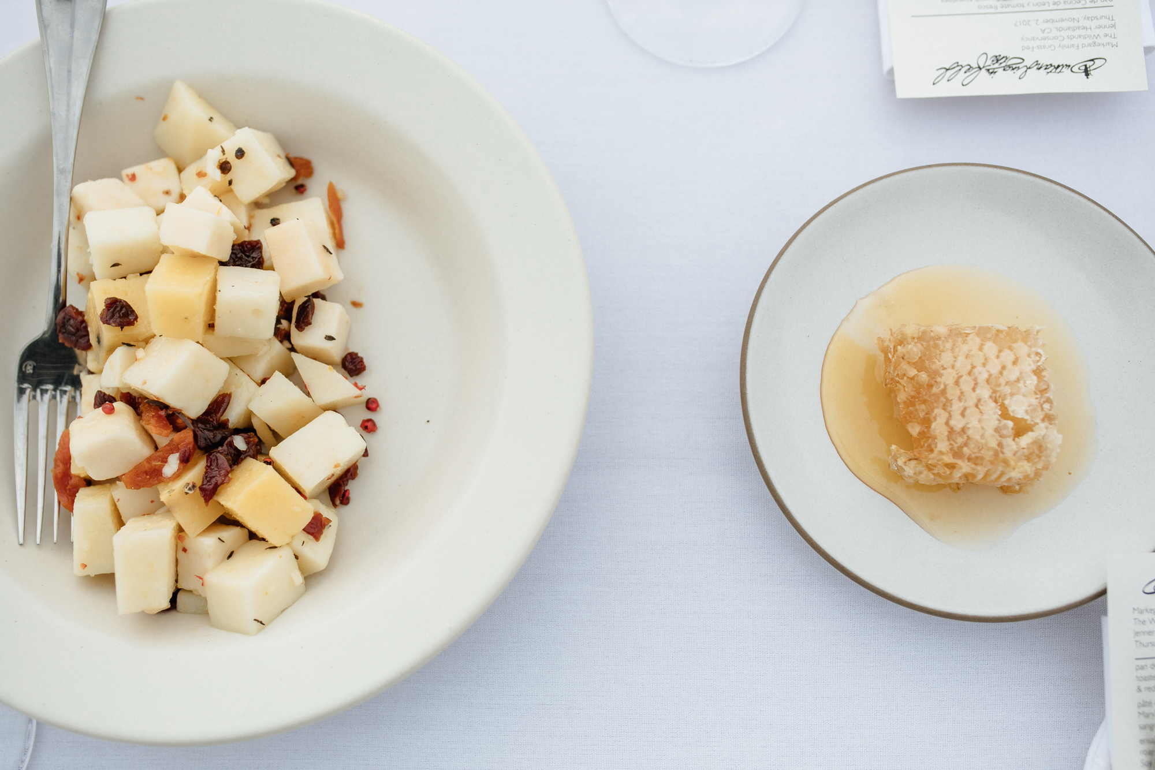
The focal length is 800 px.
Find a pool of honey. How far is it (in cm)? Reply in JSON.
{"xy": [881, 428], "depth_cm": 30.5}
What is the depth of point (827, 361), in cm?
30.4
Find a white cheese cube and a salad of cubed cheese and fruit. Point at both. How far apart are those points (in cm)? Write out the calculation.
White cheese cube: pixel (178, 374), depth ≈ 26.4 cm
Salad of cubed cheese and fruit: pixel (209, 376), depth ≈ 27.5 cm
Offset across the image ≈ 0.5 cm
Depth offset = 27.5 − 26.4 = 1.1 cm
Straight-line distance = √(offset across the image² + depth offset²) = √(0.5² + 1.1²) = 1.2 cm
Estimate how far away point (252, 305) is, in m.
0.273
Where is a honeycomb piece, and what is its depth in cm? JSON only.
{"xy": [970, 404], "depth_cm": 28.0}
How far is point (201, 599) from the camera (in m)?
0.281
